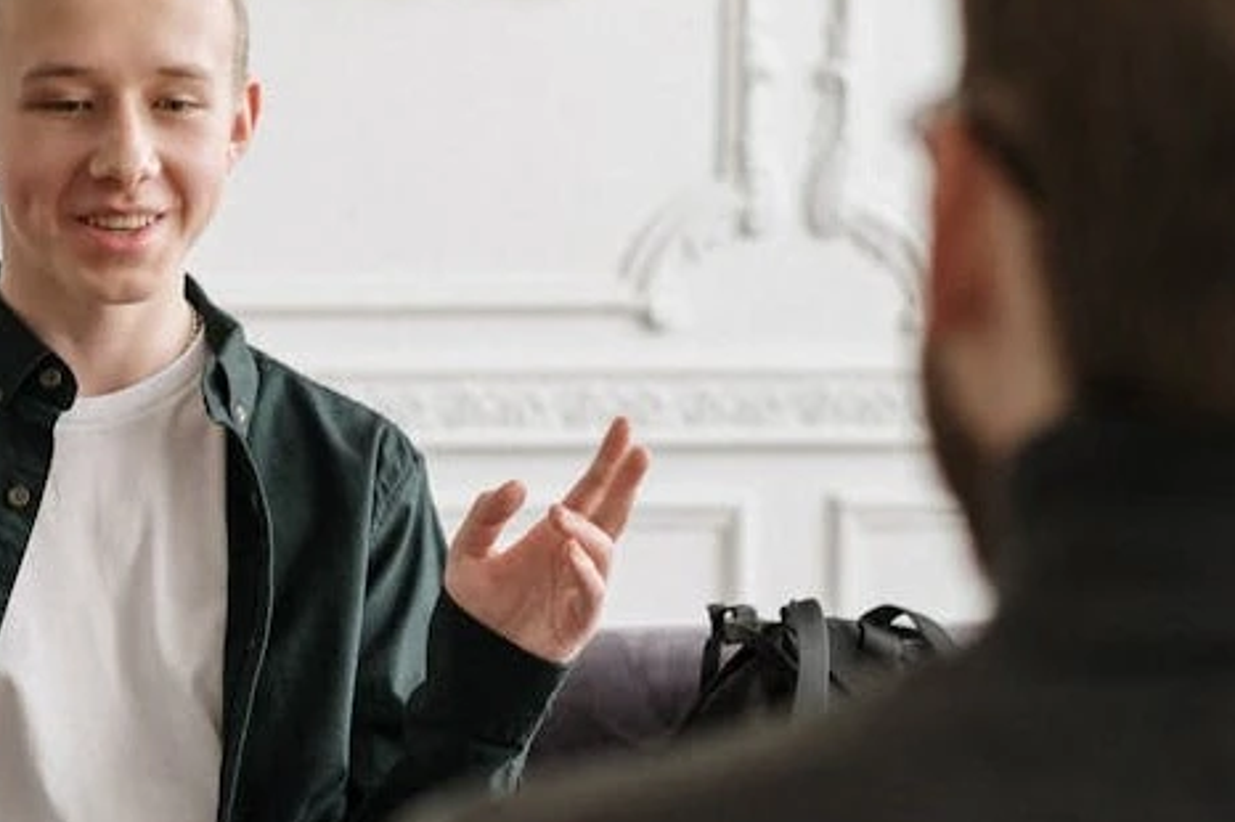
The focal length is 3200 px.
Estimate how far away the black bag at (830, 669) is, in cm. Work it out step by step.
Edges: (693, 695), (955, 643)
Actual size ≈ 18.9 cm
Apparent size = √((955 − 693)² + (695 − 643)²) = 267 px
Depth = focal length × actual size / apparent size = 3200 × 18.9 / 267 = 226.5 cm
